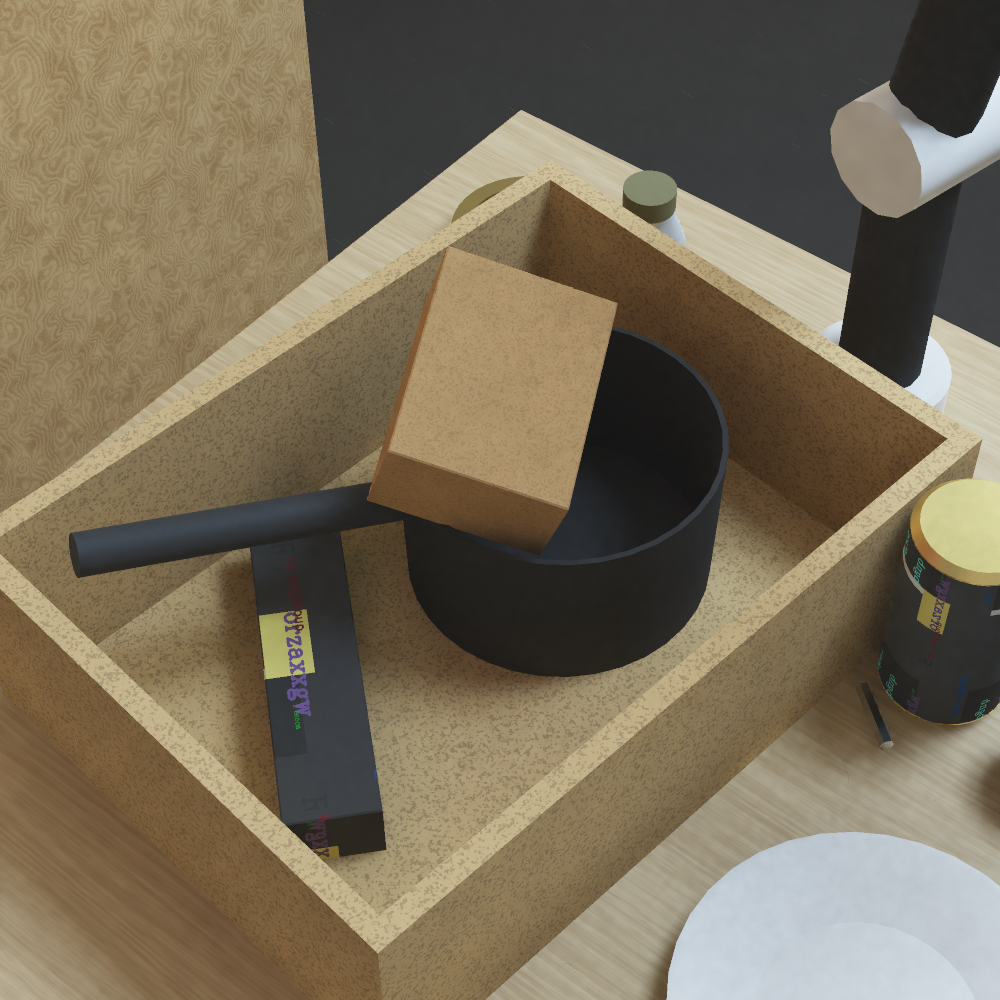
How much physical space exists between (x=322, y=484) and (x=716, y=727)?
29.4 cm

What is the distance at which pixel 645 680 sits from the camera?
40.71 inches

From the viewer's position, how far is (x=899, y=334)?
1090 mm

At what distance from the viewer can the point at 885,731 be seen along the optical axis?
100.8cm

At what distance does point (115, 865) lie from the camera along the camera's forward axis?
96.8 cm

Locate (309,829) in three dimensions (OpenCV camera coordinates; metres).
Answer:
(-0.090, 0.155, 0.943)

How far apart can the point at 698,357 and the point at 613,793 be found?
30.3 centimetres

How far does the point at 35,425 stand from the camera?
4.721 feet

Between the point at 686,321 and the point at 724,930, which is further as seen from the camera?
the point at 686,321

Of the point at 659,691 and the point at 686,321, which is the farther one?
the point at 686,321

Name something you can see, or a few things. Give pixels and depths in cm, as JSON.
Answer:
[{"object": "pot", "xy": [511, 597], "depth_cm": 98.9}, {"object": "box", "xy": [317, 697], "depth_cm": 98.4}]

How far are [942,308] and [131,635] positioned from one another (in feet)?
4.709

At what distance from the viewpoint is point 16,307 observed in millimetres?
1361

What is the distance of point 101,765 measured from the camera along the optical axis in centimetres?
96.8

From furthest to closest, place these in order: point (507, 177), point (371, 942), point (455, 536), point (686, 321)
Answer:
point (507, 177)
point (686, 321)
point (455, 536)
point (371, 942)

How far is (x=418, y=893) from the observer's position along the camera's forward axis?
2.694ft

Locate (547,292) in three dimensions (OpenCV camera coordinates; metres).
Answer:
(0.023, -0.102, 0.988)

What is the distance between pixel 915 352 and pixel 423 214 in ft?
1.124
